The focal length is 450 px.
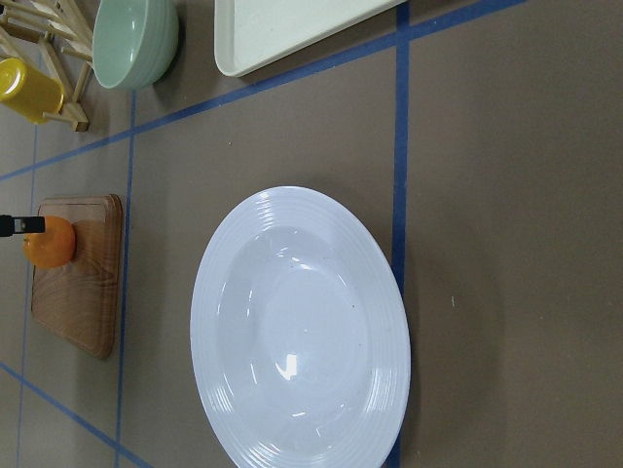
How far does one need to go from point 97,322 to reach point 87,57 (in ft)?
1.20

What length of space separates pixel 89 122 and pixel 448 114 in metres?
0.59

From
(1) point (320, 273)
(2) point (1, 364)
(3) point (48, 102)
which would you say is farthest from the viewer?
(2) point (1, 364)

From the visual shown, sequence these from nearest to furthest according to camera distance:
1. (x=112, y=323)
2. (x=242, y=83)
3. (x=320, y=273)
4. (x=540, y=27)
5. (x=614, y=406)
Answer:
(x=614, y=406) → (x=540, y=27) → (x=320, y=273) → (x=242, y=83) → (x=112, y=323)

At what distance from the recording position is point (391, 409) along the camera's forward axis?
26.5cm

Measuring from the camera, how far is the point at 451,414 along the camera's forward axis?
272mm

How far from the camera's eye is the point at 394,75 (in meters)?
0.31

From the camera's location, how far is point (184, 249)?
48.4 cm

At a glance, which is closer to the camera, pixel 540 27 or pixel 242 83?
pixel 540 27

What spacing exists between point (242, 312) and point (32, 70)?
518mm

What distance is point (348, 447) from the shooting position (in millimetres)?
291

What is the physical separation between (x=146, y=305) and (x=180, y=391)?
0.380ft

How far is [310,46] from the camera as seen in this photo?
36.8 centimetres

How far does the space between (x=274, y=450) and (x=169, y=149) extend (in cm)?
34.2

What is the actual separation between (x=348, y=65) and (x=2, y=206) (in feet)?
3.22

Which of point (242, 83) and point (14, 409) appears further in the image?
point (14, 409)

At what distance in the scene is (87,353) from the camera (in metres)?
0.64

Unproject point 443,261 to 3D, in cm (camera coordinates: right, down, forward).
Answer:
(8.2, 1.8, 28.0)

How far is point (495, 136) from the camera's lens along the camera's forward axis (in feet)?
0.86

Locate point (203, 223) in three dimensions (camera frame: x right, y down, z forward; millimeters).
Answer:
(-111, -9, 461)

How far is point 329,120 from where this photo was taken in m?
0.35

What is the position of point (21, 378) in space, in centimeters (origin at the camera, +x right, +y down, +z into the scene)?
(-54.5, 27.5, 84.0)

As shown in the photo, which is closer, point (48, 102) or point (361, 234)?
point (361, 234)
